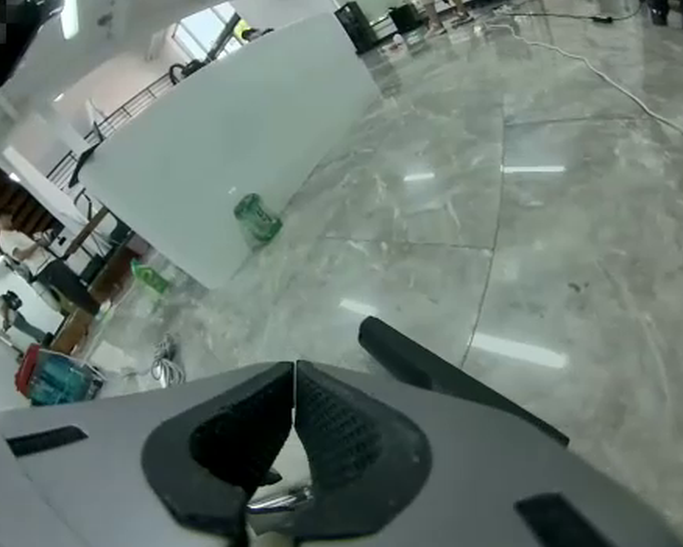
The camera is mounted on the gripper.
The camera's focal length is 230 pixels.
Operator: Along the optical axis, what's the offset from pixel 485,338 to pixel 130,151?
(A) 2.1 inches (B) 3.9 inches
Robot: (B)
Operator: Along the optical axis, what's the offset from pixel 220,114 to pixel 295,139?
(A) 9.3 inches (B) 18.2 inches (C) 2.4 inches (D) 4.7 inches
Robot: (A)
Operator: Along the optical axis, what's the offset from pixel 431,189 to pixel 233,217?
(A) 3.6 inches (B) 6.5 inches (C) 2.0 inches (D) 11.7 inches
Robot: (B)
